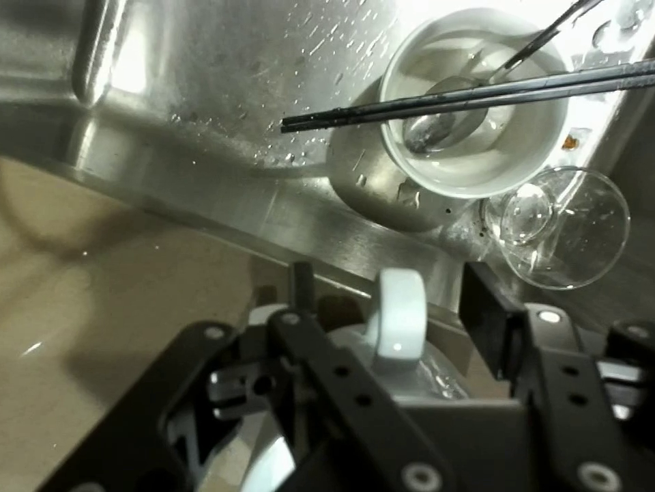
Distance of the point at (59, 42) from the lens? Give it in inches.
approx. 12.7 in
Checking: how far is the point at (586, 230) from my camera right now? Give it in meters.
approx. 0.364 m
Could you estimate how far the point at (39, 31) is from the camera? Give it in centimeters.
approx. 29.9 cm
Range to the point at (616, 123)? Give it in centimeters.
approx. 36.7 cm
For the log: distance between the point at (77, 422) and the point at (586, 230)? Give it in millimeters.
approx. 340 mm
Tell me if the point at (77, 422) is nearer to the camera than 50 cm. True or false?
true
